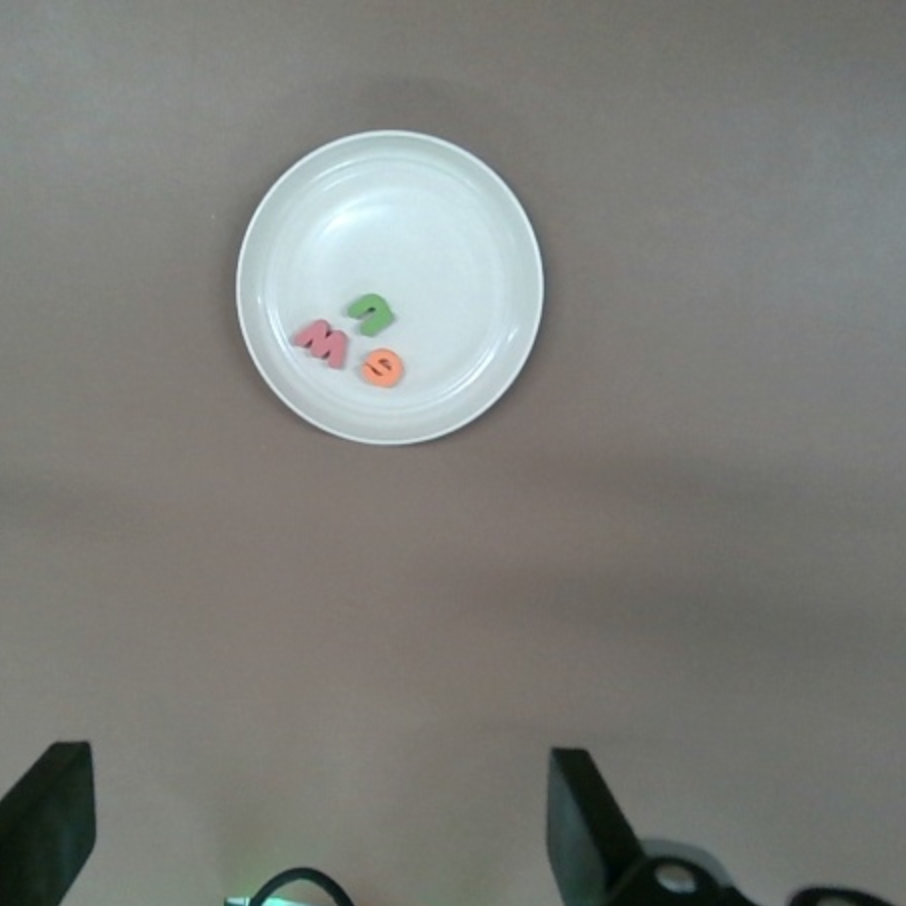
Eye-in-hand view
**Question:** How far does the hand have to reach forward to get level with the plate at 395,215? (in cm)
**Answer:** around 36.3 centimeters

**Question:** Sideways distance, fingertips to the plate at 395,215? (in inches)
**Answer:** right 1.0 inches

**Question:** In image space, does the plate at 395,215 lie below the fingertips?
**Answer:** no

